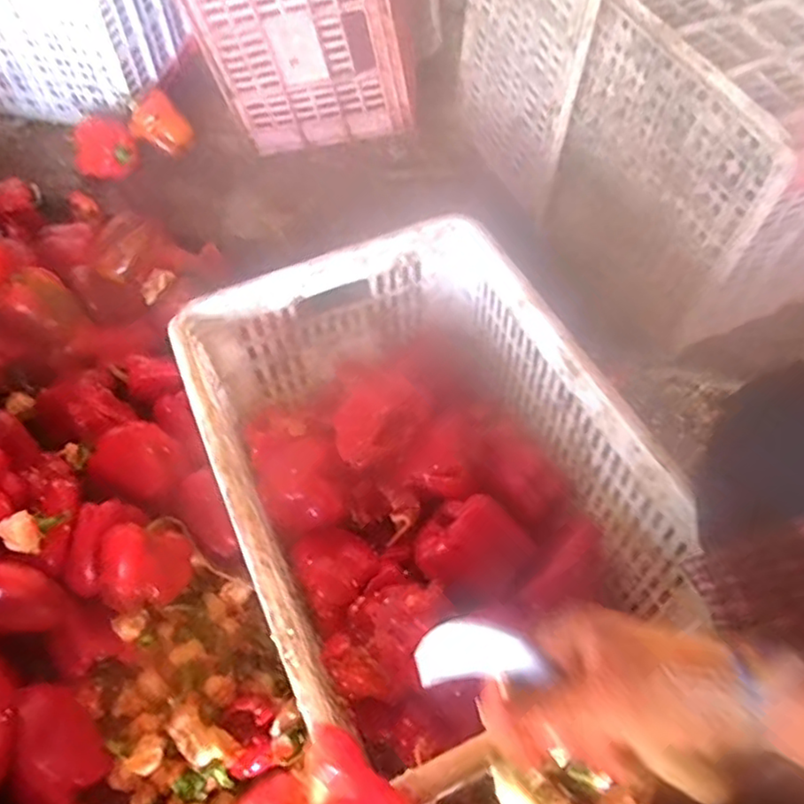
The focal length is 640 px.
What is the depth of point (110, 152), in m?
1.044
